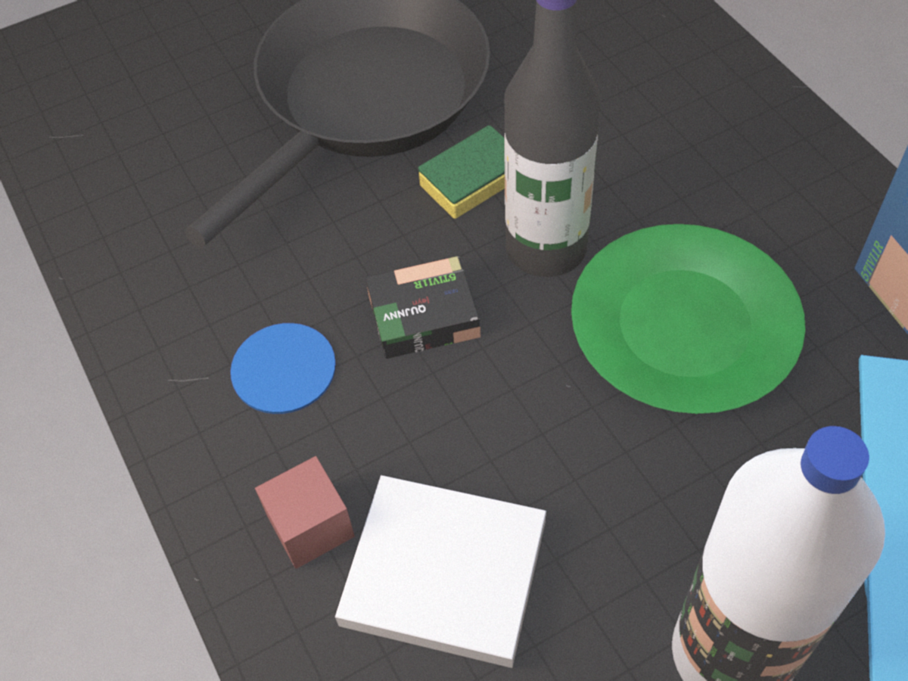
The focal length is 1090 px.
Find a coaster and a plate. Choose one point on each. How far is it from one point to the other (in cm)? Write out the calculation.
Coaster: at (283, 368), depth ≈ 94.8 cm
Plate: at (688, 318), depth ≈ 95.8 cm
Gap in the image plane ≈ 35.7 cm
Depth gap = 95.8 - 94.8 = 1.0 cm
Total distance = sqrt(gap in the image plane^2 + depth gap^2) = sqrt(35.7^2 + 1.0^2) = 35.7 cm
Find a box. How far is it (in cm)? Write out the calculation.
Pixel: (443, 570)
Opposite edges: (357, 548), (529, 589)
Apparent size = sqrt((529 - 357)^2 + (589 - 548)^2) = 177 px
Actual size ≈ 13.5 cm
Depth = focal length * actual size / apparent size = 1090 * 13.5 / 177 = 83.1 cm
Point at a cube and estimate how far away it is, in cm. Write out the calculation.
Pixel: (306, 511)
Opposite edges: (285, 472), (327, 551)
Apparent size = sqrt((327 - 285)^2 + (551 - 472)^2) = 89 px
Actual size ≈ 7.1 cm
Depth = focal length * actual size / apparent size = 1090 * 7.1 / 89 = 87.0 cm
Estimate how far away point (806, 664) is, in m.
0.79
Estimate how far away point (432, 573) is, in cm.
82.0
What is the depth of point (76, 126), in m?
1.13
